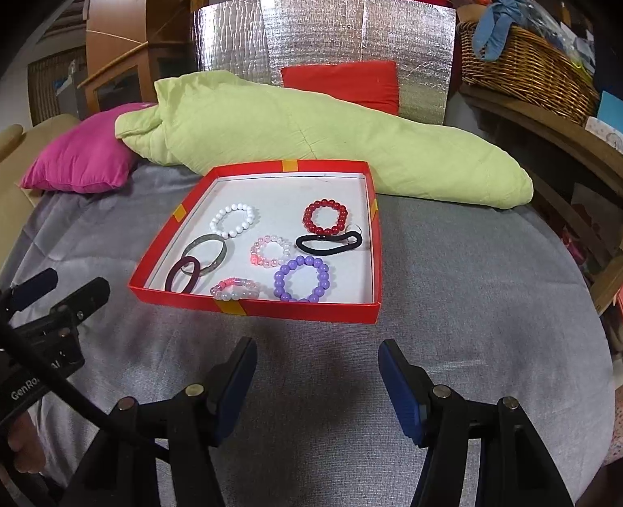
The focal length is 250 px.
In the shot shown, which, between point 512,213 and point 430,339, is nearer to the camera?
point 430,339

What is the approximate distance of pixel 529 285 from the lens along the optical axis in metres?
0.238

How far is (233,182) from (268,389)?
34.1cm

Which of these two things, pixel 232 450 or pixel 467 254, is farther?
pixel 467 254

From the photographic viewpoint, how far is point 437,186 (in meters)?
0.355

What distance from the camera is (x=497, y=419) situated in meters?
0.051

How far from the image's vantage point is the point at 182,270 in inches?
10.36

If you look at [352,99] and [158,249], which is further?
[352,99]

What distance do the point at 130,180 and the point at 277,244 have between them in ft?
1.547

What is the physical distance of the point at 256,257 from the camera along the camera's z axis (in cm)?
26.5

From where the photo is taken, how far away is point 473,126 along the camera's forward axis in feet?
2.548

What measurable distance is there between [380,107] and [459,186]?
52.1cm

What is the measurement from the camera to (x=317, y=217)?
1.017 ft

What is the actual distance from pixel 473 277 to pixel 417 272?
0.251 feet

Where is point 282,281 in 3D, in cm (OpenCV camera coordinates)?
(-2.8, 2.6, 23.7)

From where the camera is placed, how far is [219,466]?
0.119 metres

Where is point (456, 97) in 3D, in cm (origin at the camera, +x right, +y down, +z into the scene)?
(56.6, -64.1, 72.7)
